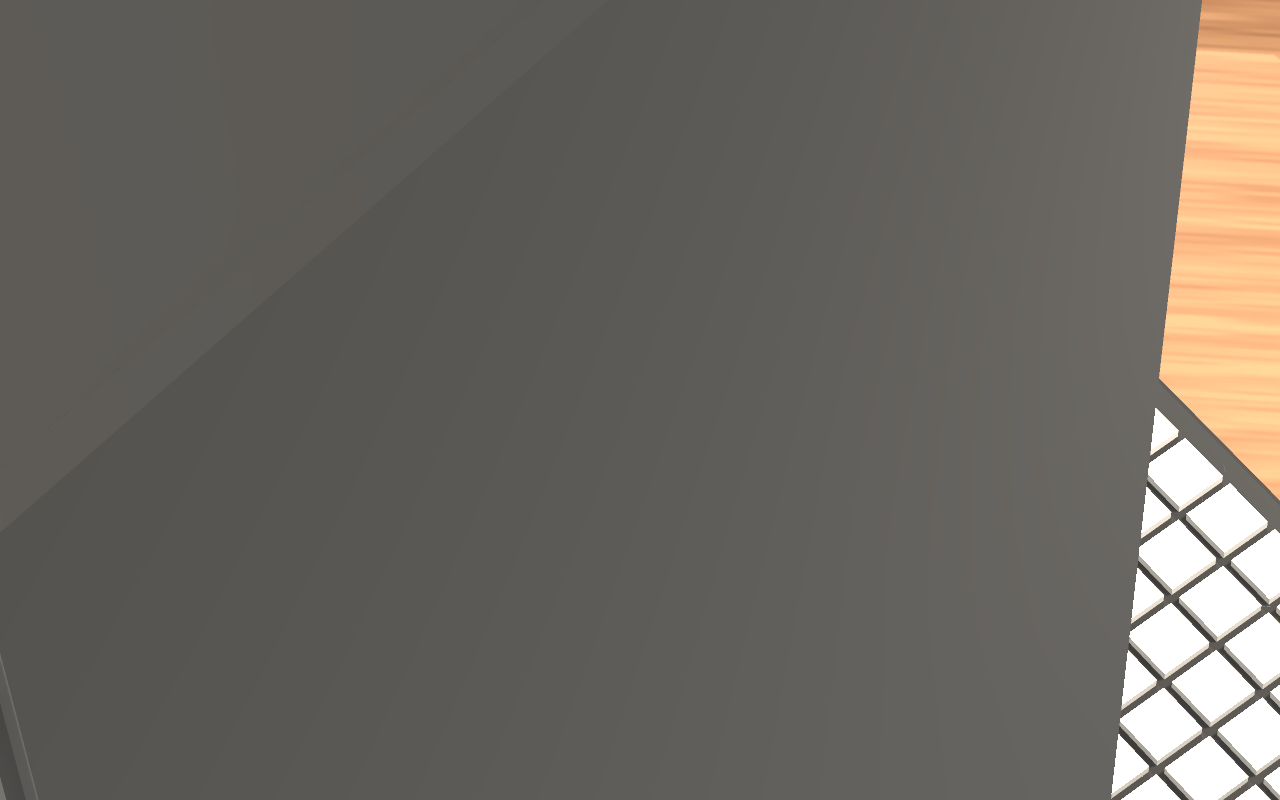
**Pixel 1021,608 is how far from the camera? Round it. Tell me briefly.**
The distance between the lens and pixel 1021,608 is 117 centimetres.

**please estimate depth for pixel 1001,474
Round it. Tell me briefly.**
Pixel 1001,474 appears at a camera distance of 111 centimetres.

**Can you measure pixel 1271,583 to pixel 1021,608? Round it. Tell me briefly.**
The Euclidean distance from pixel 1271,583 to pixel 1021,608 measures 29 centimetres.

